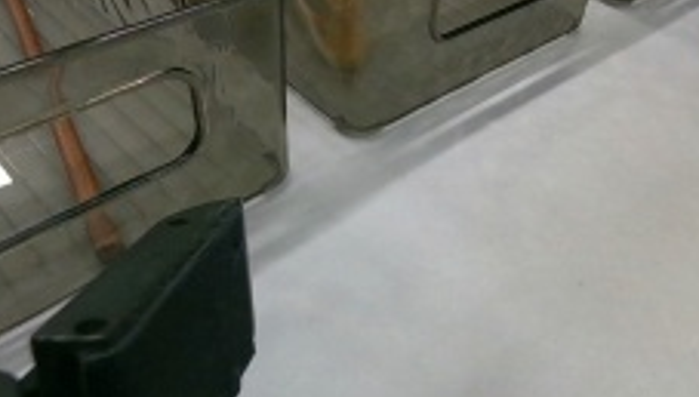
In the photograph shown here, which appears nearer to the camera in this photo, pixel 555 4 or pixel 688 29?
pixel 555 4

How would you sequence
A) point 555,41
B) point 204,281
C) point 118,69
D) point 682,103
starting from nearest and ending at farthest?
point 204,281, point 118,69, point 682,103, point 555,41

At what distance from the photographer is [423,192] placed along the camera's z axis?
0.778 ft

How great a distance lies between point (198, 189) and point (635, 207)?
15.1 centimetres

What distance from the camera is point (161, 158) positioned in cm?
19.2

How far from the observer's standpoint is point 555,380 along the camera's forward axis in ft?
0.60

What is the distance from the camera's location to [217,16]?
0.575 ft

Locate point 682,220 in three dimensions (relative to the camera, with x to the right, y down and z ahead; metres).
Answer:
(0.121, 0.008, 0.230)

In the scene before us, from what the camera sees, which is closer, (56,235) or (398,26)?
(56,235)

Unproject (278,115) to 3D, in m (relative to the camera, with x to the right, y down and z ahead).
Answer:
(-0.021, -0.026, 0.215)

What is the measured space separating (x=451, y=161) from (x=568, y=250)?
56mm

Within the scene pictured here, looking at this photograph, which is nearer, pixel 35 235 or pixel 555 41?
pixel 35 235

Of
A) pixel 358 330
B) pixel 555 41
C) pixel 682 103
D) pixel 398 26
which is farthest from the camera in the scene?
pixel 555 41

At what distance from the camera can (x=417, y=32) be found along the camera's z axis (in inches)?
9.33

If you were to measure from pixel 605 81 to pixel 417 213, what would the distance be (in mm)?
125

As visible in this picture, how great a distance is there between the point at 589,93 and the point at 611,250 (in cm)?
9.3

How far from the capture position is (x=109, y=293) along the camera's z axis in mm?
74

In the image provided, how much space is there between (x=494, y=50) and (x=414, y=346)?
0.14 m

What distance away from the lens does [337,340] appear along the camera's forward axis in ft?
0.64

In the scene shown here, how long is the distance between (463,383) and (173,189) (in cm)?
9.9

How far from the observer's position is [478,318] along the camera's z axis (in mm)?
199

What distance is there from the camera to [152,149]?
18.8 centimetres

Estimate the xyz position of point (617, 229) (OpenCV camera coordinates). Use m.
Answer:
(0.095, 0.011, 0.226)
